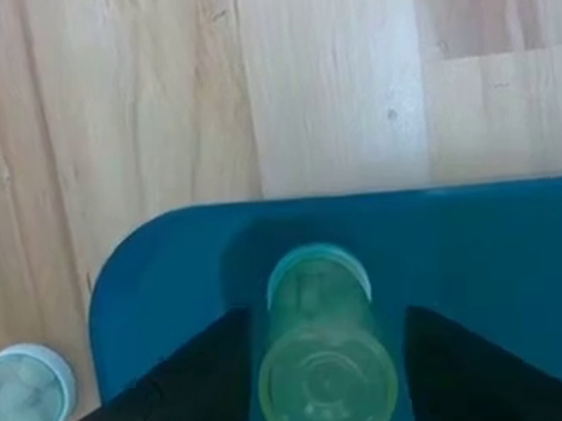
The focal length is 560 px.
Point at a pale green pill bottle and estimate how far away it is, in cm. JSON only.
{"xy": [326, 370], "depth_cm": 8.8}
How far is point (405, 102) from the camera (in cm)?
14.1
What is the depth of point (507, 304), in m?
0.15
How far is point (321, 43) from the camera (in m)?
0.14
